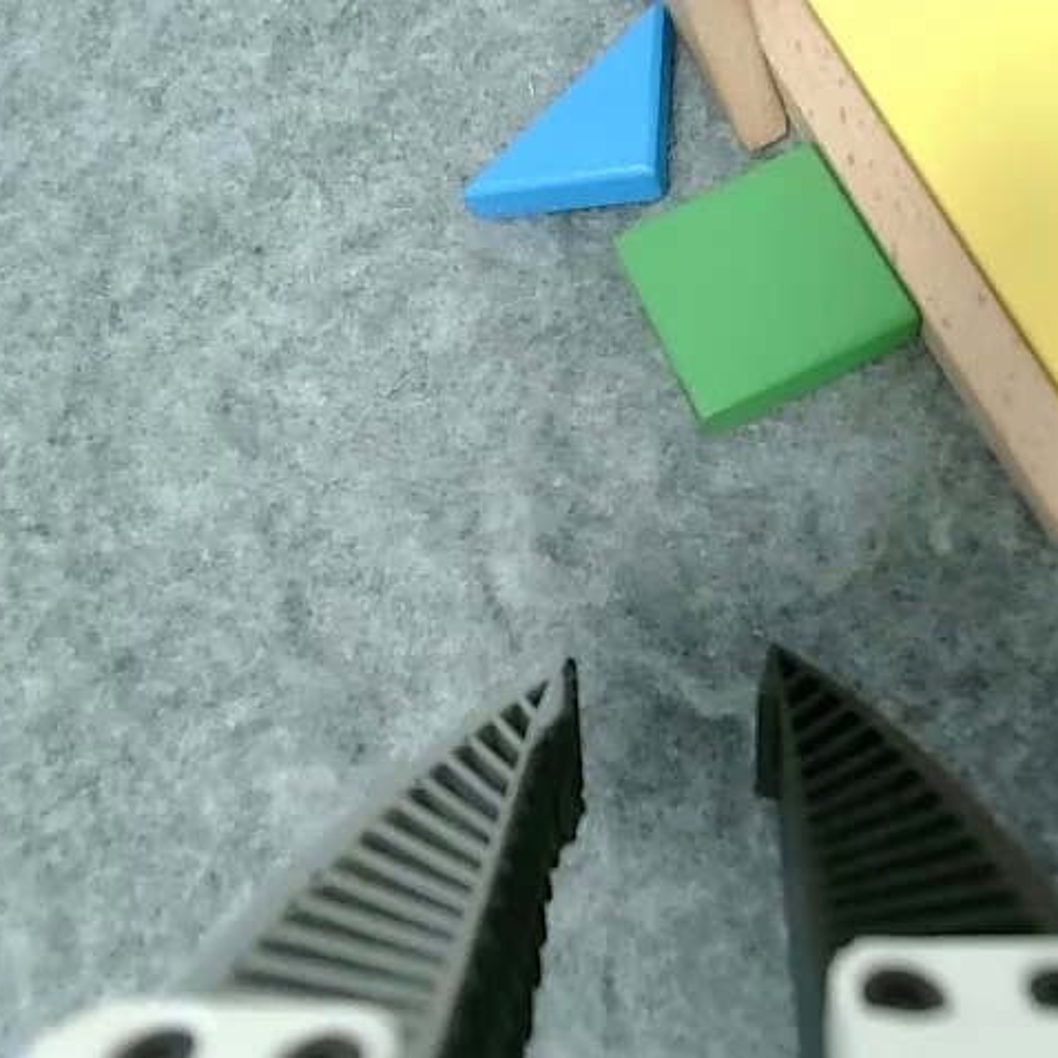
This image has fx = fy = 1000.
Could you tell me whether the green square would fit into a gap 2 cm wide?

no

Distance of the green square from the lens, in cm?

15

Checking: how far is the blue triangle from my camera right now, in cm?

16

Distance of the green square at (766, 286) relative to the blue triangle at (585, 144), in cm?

4

